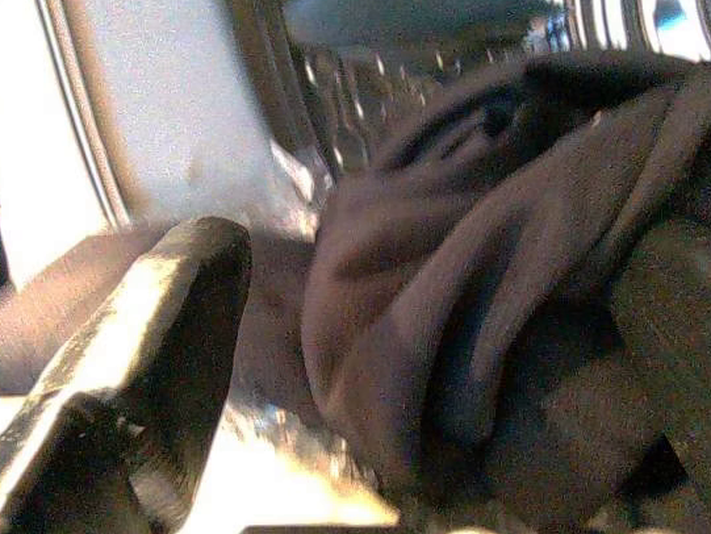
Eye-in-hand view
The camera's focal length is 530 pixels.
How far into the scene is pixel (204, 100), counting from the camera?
Looks like 238 millimetres.
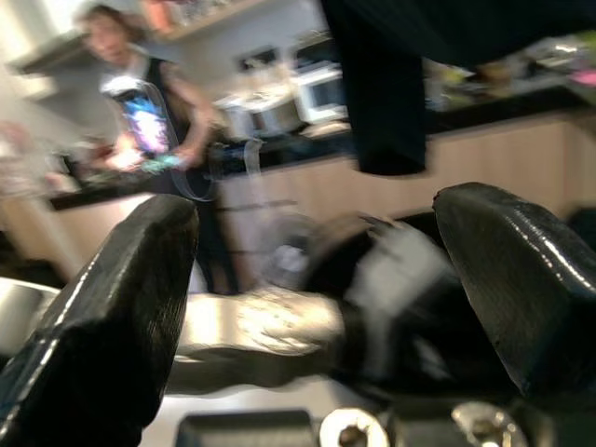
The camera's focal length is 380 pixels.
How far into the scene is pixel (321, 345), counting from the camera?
Looks like 246 millimetres.
